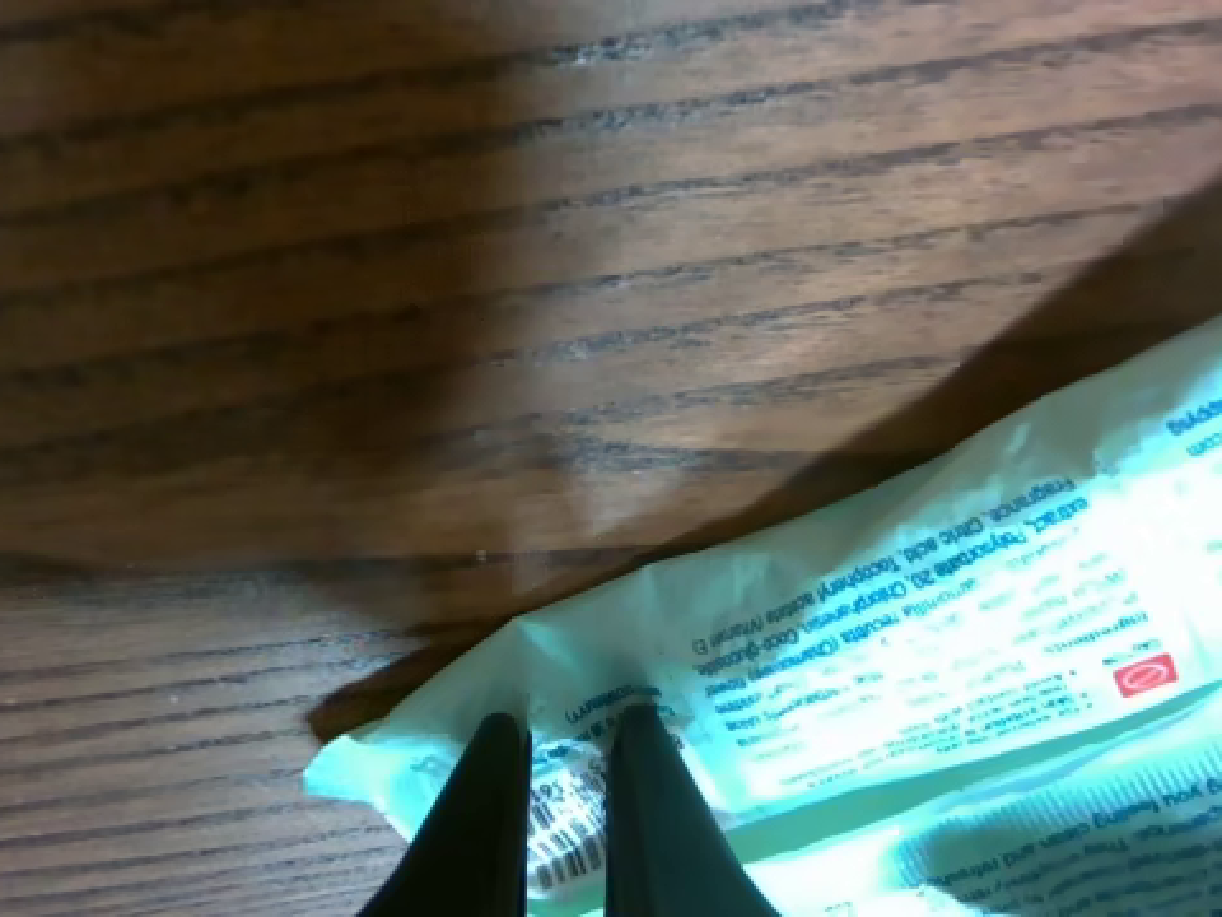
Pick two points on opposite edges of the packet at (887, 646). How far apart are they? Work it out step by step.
Real size ≈ 3.4 cm
Edge pixels: (828, 507), (949, 790)
Apparent size = √((949 - 828)² + (790 - 507)²) = 308 px
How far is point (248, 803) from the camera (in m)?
0.102
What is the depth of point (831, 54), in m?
0.075
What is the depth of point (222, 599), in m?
0.089
